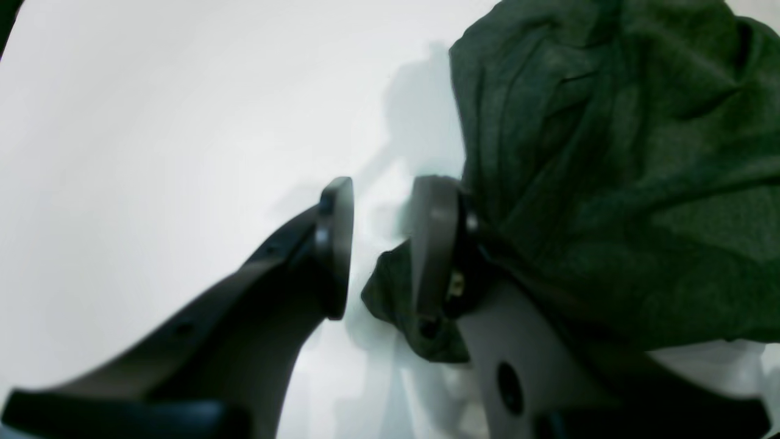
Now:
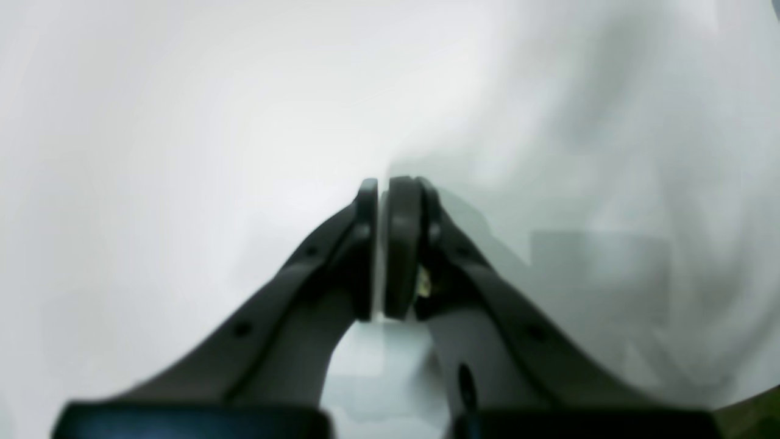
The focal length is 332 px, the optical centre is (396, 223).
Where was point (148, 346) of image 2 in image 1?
hidden
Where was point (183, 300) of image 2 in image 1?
hidden
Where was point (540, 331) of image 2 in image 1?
on the gripper
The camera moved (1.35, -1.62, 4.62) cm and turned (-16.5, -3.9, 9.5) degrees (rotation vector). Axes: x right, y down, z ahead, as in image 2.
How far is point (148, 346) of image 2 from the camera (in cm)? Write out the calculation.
In image 1: hidden, so can't triangulate
Depth ≈ 14.1 cm
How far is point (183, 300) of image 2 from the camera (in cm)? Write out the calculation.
In image 1: hidden, so can't triangulate
Depth ≈ 13.6 cm
